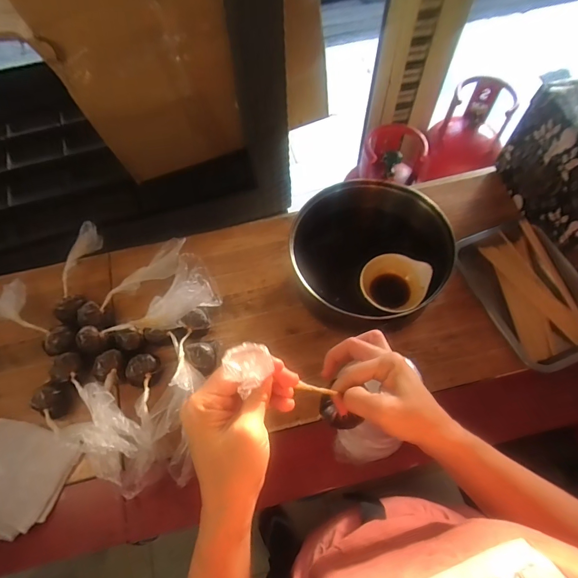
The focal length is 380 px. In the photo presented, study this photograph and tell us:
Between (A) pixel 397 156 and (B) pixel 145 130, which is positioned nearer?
(B) pixel 145 130

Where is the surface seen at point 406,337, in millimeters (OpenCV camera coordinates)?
(195, 87, 628)

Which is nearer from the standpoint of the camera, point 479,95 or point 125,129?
point 125,129

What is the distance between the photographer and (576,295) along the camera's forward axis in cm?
64.0

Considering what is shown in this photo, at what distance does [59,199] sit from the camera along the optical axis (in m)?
0.850

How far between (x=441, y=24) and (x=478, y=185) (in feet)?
2.206

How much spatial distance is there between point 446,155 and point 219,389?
1.400 metres

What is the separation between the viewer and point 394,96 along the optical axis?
1339 mm

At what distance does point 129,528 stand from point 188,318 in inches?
12.50

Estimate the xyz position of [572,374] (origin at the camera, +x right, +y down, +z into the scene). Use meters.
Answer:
(0.479, 0.150, 0.633)

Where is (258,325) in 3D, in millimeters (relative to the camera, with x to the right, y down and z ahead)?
(-53, 67, 647)

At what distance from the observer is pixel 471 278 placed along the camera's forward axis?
0.654 m

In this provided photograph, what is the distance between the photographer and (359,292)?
606mm

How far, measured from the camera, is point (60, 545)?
0.484 metres

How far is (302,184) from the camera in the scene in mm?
2033

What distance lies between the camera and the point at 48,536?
0.491m

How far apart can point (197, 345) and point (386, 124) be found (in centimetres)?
112.8

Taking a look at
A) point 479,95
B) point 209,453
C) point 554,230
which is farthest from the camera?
point 479,95

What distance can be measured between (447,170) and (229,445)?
138.4 cm

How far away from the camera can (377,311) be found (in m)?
0.582

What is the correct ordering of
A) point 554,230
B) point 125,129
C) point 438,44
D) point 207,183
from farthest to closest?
point 438,44 > point 207,183 > point 125,129 > point 554,230

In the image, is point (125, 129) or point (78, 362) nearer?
point (78, 362)

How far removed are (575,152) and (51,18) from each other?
2.677 ft
